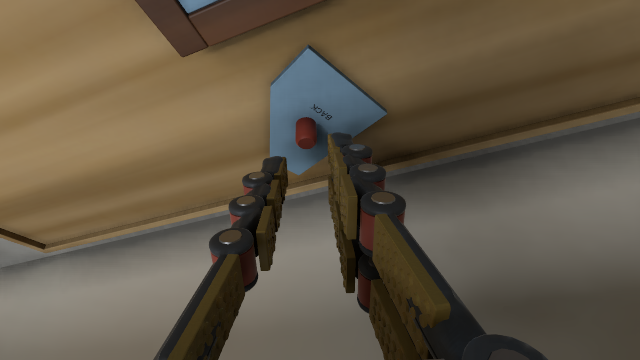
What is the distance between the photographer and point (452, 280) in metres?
0.215

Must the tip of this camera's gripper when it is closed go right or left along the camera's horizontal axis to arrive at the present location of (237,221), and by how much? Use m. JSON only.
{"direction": "left", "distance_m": 0.026}

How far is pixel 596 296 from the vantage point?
184mm

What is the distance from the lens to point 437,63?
170mm

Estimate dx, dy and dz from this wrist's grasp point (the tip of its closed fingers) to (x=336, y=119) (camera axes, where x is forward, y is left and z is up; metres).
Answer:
(0.026, -0.017, 0.040)

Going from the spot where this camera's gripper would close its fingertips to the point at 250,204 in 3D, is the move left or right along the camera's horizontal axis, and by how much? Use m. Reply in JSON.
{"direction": "left", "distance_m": 0.022}

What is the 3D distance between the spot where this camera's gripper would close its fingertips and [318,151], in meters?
0.055

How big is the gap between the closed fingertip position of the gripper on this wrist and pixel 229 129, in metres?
0.072

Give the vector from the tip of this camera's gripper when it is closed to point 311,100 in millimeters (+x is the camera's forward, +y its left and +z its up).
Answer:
(13, -2, 48)

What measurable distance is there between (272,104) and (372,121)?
63 millimetres

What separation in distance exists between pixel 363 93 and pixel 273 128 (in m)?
0.060

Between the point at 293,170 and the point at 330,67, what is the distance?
0.300 feet

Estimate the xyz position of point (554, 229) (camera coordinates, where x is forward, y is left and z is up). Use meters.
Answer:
(0.210, -0.157, -0.033)

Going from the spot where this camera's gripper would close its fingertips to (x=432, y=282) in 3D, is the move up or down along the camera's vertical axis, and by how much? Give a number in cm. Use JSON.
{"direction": "down", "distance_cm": 2.0}

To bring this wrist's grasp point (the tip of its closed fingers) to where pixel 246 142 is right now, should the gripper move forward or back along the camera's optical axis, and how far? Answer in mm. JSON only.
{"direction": "forward", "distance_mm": 46}

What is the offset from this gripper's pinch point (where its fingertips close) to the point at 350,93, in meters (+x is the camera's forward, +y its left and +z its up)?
(0.010, -0.024, 0.052)

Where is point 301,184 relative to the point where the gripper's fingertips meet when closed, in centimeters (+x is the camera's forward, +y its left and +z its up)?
(8.2, 0.8, -0.1)

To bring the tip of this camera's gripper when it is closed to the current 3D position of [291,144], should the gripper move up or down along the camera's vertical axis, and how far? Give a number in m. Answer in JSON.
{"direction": "up", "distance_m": 0.026}

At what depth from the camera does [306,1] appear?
0.124 metres

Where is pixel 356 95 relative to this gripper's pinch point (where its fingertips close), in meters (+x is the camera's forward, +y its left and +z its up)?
(0.011, -0.028, 0.051)
